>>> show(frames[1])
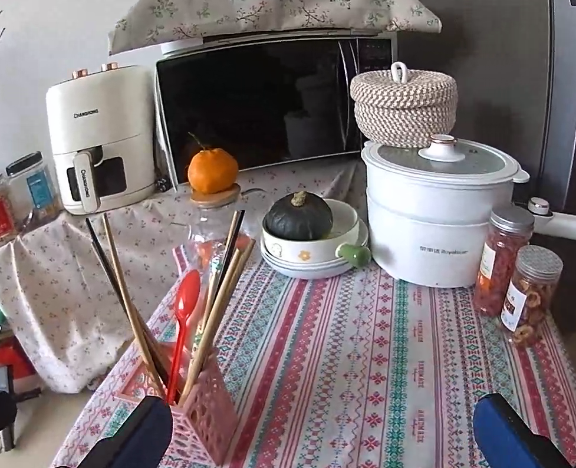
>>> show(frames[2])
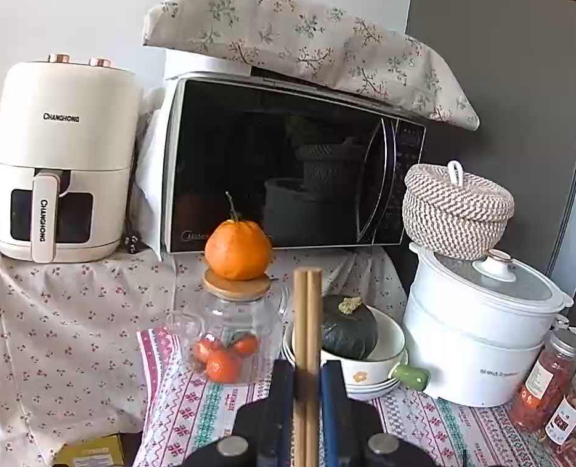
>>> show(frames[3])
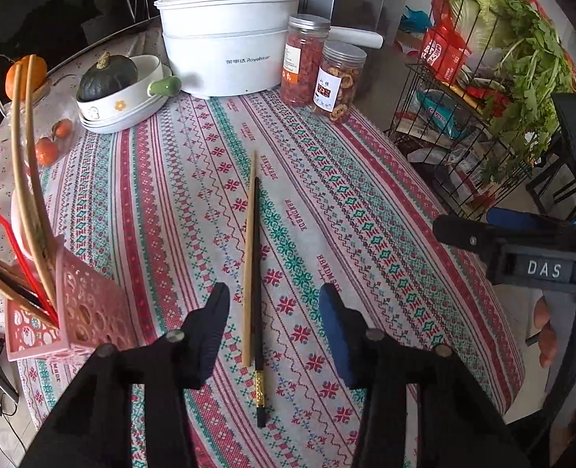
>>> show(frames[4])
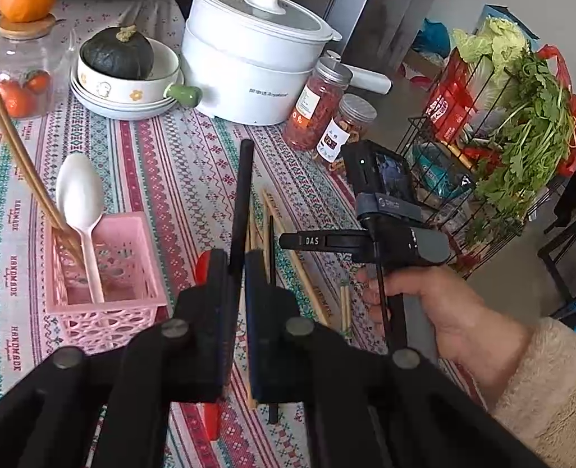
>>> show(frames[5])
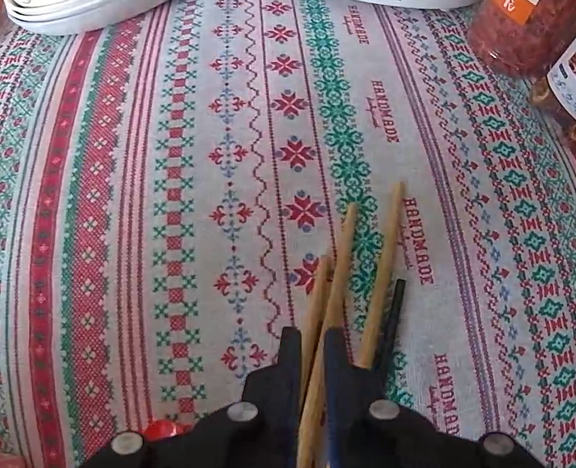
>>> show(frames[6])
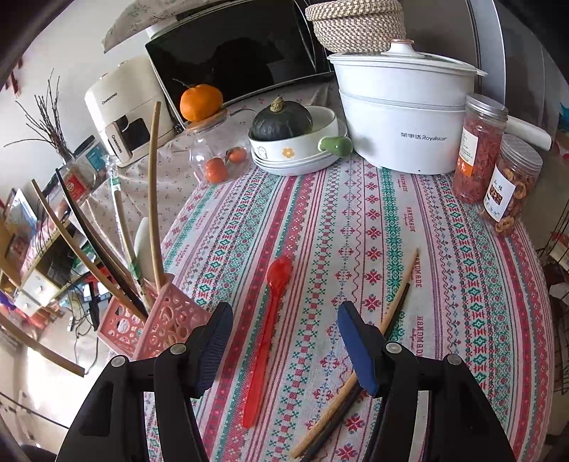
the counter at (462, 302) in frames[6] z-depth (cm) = 15.8
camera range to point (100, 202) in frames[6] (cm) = 48.1
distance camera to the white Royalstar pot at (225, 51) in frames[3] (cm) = 25.0
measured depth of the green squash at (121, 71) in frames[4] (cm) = 36.2
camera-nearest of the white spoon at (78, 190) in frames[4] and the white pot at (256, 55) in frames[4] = white spoon
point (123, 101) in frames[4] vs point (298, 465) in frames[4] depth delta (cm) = 12.6
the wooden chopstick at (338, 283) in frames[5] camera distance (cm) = 14.3
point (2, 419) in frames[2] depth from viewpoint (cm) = 40.6
